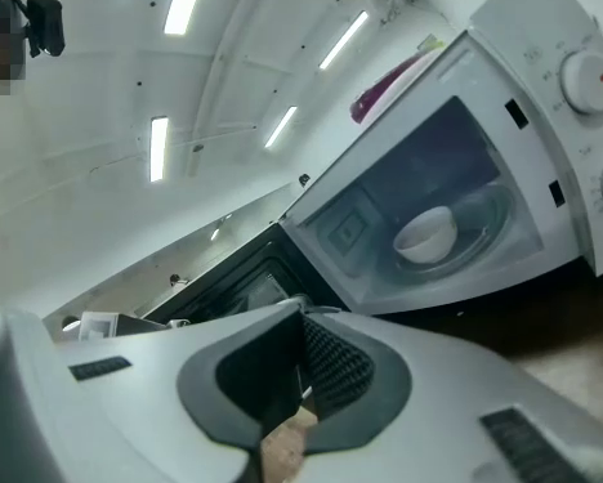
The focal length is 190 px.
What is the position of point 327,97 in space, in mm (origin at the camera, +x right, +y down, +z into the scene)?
(574, -3064, 3445)

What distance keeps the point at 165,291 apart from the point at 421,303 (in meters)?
4.919

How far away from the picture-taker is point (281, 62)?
2.518 m

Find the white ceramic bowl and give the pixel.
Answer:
[427,232]

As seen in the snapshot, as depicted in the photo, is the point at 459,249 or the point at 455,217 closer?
the point at 459,249

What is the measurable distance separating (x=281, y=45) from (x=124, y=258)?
4679mm

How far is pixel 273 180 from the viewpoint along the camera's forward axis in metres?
4.938

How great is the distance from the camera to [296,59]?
103.72 inches

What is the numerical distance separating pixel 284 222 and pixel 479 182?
38.9cm

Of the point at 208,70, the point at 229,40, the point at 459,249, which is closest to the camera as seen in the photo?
the point at 459,249

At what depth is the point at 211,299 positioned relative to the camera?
0.858 feet

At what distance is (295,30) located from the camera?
1.984 m

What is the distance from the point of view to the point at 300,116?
13.034ft

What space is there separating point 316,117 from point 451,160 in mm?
4394

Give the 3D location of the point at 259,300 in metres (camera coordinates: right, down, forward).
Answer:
(-0.065, 0.093, 0.300)

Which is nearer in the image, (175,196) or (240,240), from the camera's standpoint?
(175,196)

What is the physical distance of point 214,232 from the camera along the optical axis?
15.350 ft

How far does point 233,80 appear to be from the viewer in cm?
231.1
